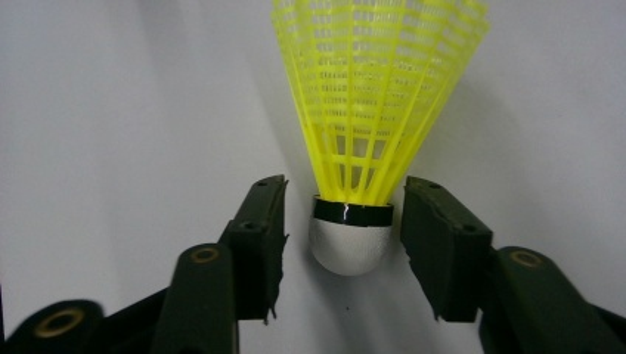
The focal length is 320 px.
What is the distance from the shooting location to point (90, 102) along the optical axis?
151 millimetres

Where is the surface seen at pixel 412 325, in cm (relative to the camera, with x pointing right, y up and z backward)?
(3.4, -5.0, -10.8)

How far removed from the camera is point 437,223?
7.2 cm

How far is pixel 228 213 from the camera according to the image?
127 mm

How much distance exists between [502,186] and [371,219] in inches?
2.41

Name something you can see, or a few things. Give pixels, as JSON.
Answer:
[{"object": "yellow plastic mesh shuttlecock", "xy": [374, 111]}]

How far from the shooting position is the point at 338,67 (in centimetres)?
8.6

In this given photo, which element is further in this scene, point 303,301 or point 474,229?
point 303,301

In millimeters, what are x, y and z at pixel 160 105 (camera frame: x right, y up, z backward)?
(-69, 32, -145)

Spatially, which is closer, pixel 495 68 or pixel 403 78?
pixel 403 78

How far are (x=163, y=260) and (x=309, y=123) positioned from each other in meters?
0.09

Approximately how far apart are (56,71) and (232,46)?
0.09 meters

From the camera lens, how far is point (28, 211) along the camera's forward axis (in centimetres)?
14.1

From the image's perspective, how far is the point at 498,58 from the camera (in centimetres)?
12.7

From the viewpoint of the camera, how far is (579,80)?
0.12 metres

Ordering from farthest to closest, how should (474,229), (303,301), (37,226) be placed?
(37,226) → (303,301) → (474,229)

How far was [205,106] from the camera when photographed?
0.463ft

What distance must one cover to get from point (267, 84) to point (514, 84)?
0.10 m
